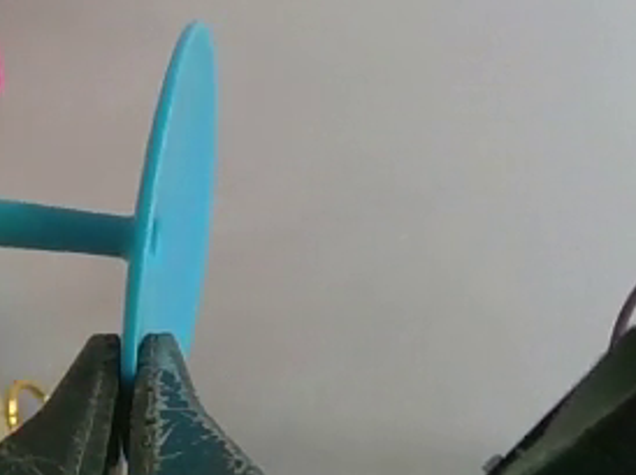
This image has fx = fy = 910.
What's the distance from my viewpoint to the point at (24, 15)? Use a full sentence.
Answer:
The distance between the lens and the point at (24, 15) is 0.791 meters.
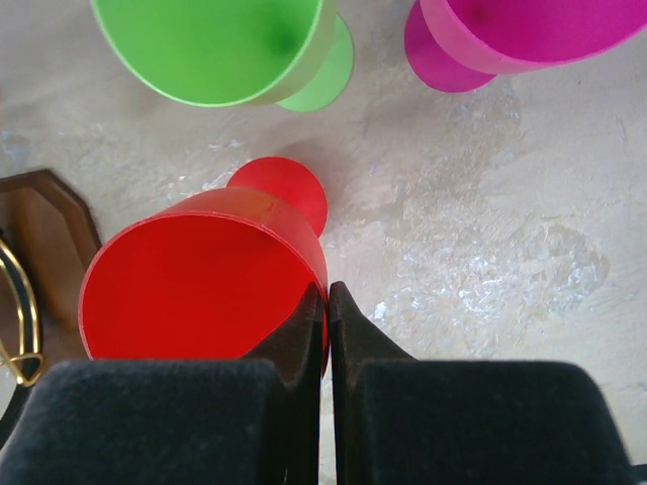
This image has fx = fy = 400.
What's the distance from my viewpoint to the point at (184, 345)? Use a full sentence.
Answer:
The distance between the lens and the point at (184, 345) is 0.156 meters.
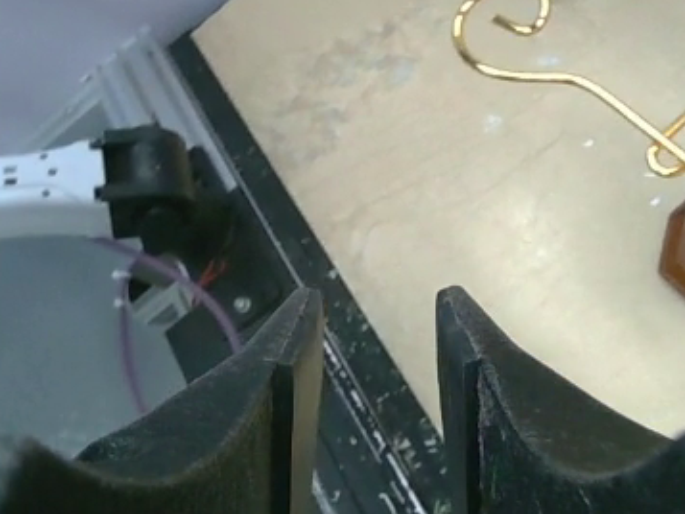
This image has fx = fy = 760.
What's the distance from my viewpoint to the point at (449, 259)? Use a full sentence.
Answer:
The distance between the lens and the point at (449, 259) is 0.604 meters.
